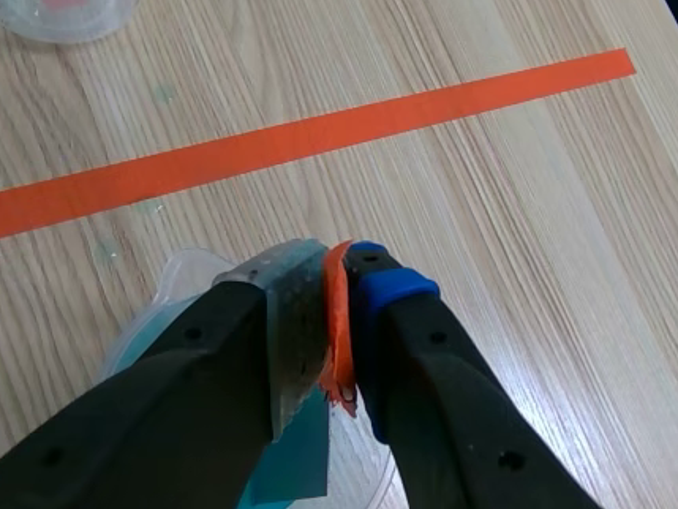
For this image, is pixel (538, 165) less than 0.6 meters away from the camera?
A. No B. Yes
B
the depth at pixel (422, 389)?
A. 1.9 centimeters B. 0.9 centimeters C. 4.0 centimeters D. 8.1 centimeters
D
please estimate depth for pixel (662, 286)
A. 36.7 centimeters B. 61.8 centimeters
A
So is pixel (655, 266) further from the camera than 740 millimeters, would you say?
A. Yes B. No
B
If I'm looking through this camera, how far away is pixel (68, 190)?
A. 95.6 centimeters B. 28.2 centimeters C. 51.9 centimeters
B
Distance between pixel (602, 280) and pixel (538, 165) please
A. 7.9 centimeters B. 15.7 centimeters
A
